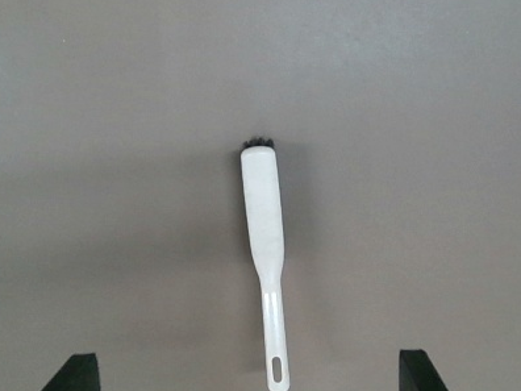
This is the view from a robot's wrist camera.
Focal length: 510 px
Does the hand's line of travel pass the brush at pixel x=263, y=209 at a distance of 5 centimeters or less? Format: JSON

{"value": true}

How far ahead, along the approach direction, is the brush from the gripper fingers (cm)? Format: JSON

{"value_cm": 41.2}

